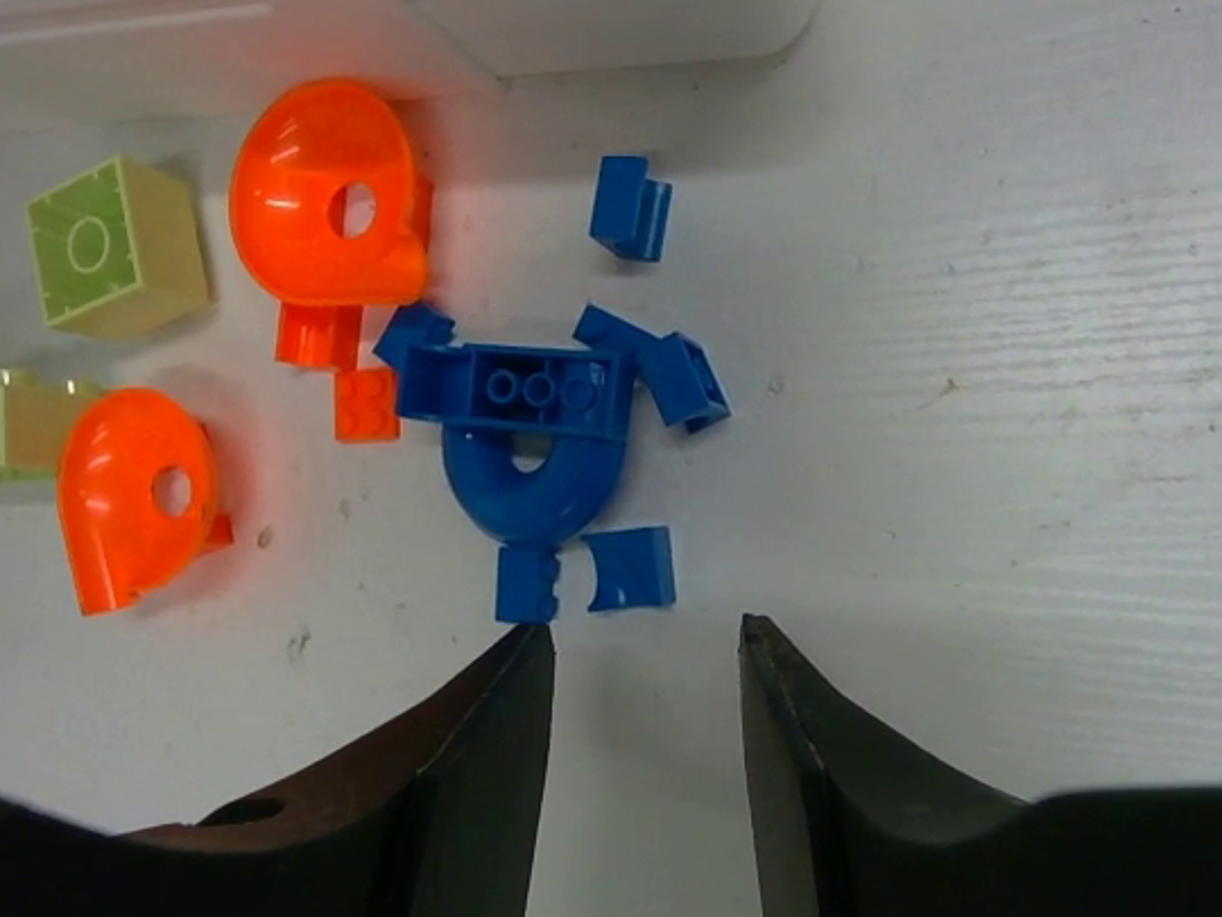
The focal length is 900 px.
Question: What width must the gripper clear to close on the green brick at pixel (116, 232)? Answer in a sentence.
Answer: The green brick at pixel (116, 232) measures 3.7 centimetres across.

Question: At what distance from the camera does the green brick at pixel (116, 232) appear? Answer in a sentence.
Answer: The green brick at pixel (116, 232) is at a depth of 20.4 centimetres.

